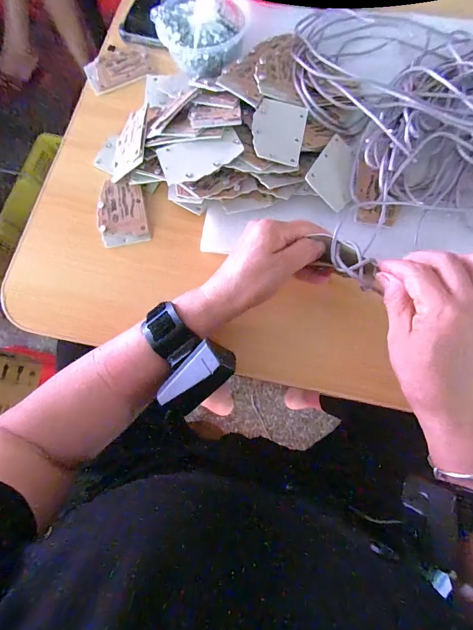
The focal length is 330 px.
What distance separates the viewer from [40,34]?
3.578 feet

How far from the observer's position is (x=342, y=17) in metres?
0.431

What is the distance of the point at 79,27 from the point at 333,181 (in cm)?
130.0

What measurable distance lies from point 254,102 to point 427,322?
0.294m

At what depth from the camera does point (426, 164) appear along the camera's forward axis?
37.7 cm

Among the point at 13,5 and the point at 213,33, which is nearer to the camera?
the point at 213,33

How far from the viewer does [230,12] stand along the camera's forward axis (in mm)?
401

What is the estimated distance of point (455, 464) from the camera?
244 mm

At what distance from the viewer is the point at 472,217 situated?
0.354 meters

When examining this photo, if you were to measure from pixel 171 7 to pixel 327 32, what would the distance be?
0.654ft

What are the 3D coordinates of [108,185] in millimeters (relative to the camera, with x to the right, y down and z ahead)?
(-151, -151, 385)

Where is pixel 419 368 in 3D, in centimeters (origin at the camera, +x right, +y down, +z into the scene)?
(13.3, 3.9, 24.0)

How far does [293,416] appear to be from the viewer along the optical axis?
990 mm

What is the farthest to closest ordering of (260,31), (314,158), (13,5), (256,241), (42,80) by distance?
(42,80)
(13,5)
(260,31)
(314,158)
(256,241)

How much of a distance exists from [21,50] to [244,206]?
4.246ft

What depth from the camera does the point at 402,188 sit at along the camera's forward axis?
13.81 inches

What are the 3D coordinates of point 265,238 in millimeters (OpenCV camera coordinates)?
(24, -64, 274)

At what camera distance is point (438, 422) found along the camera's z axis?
0.244m

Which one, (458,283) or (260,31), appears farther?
(260,31)

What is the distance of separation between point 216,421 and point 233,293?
2.616ft

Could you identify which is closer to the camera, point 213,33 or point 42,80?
point 213,33

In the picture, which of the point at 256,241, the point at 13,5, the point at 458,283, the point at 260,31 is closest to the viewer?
the point at 458,283

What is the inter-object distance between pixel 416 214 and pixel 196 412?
82.7 centimetres
